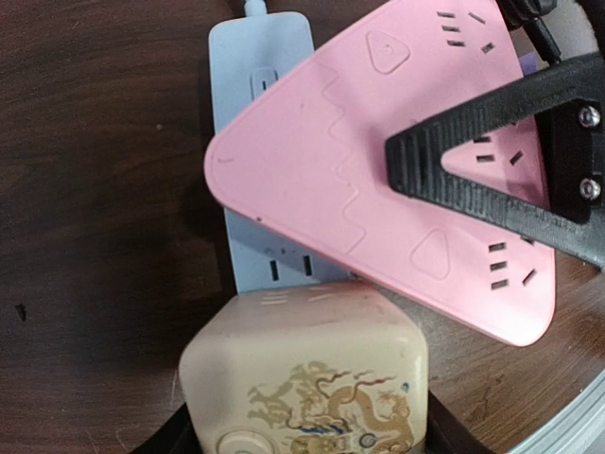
**What's the depth of the spot at pixel 76,40 in this frame? Report lengths in millimetres.**
116 millimetres

**How far away from the viewer does the spot at pixel 400,411 sit? Report lengths in millimetres.**
61 millimetres

**Depth to the spot at pixel 526,100, please. Report lengths in millimetres.**
67 millimetres

